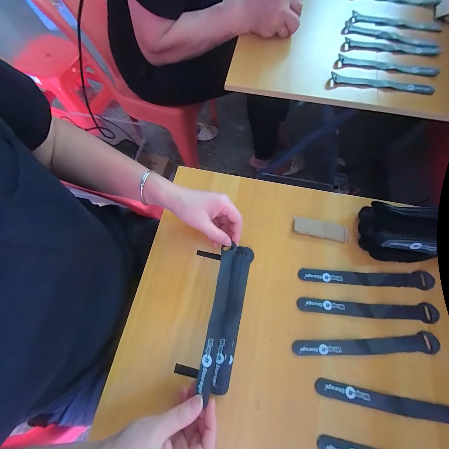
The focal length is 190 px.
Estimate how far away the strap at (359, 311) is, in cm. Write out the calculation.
Edge pixels: (298, 307), (439, 314)
True span ~ 21.6 cm
Apparent span = sqrt((439 - 298)**2 + (314 - 307)**2) = 141 px
Distance from the camera = focal length * true span / apparent span = 190 * 21.6 / 141 = 29.1 cm
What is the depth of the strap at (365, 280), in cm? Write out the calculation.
Edge pixels: (299, 278), (434, 280)
True span ~ 21.9 cm
Apparent span = sqrt((434 - 299)**2 + (280 - 278)**2) = 135 px
Distance from the camera = focal length * true span / apparent span = 190 * 21.9 / 135 = 30.8 cm
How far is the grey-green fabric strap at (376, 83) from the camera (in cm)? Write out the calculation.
Edge pixels: (330, 77), (434, 92)
True span ~ 21.4 cm
Apparent span = sqrt((434 - 330)**2 + (92 - 77)**2) = 105 px
Distance from the camera = focal length * true span / apparent span = 190 * 21.4 / 105 = 38.7 cm
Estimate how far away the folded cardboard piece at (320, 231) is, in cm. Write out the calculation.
Edge pixels: (293, 223), (347, 234)
True span ~ 9.4 cm
Apparent span = sqrt((347 - 293)**2 + (234 - 223)**2) = 55 px
Distance from the camera = focal length * true span / apparent span = 190 * 9.4 / 55 = 32.5 cm
